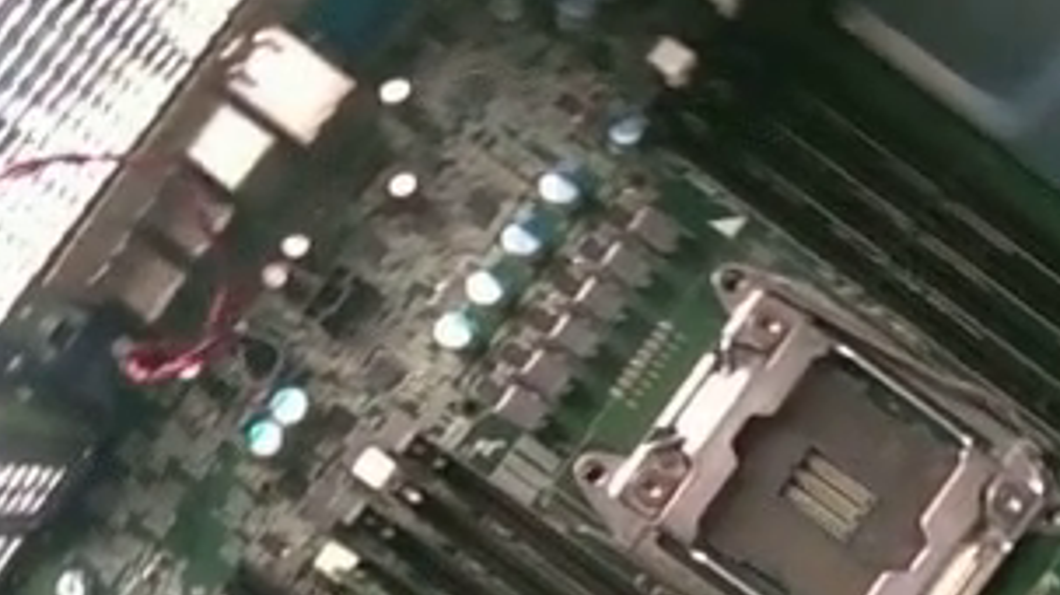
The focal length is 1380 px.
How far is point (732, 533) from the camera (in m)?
0.32
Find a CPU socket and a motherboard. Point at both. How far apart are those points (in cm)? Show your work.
CPU socket: pixel (813, 484), depth: about 32.6 cm
Motherboard: pixel (683, 519), depth: about 31.7 cm
Difference across the image: about 3.2 cm
Depth difference = 32.6 - 31.7 = 0.9 cm
Total distance = sqrt(difference across the image^2 + depth difference^2) = sqrt(3.2^2 + 0.9^2) = 3.3 cm
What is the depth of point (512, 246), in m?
0.32
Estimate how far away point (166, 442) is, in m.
0.32
